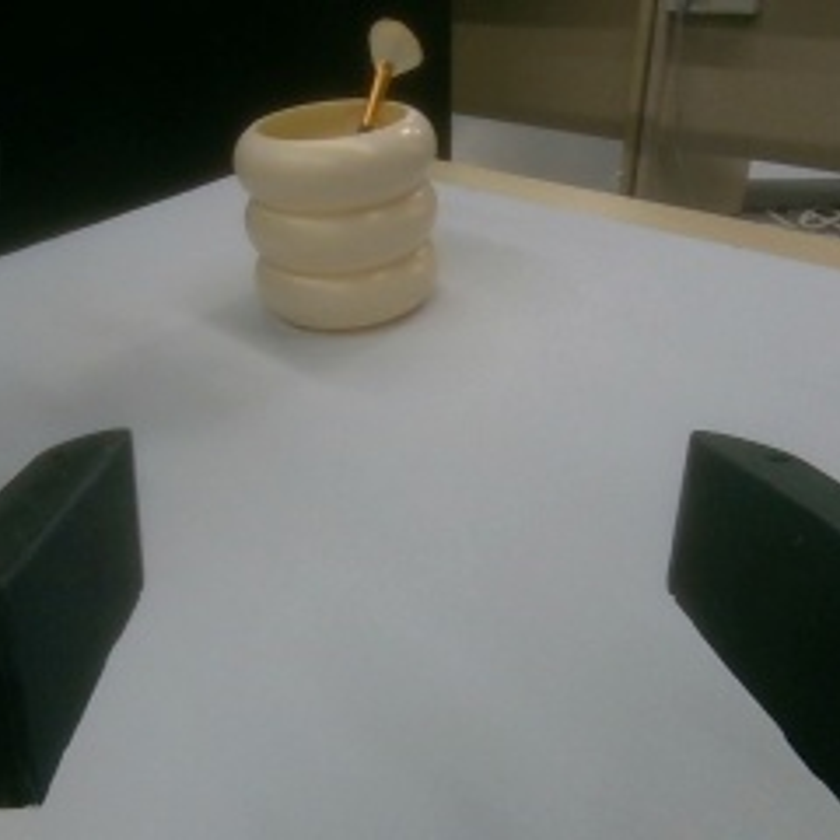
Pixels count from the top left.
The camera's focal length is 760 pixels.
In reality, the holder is 9.7 cm wide.
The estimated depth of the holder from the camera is 36.9 cm.
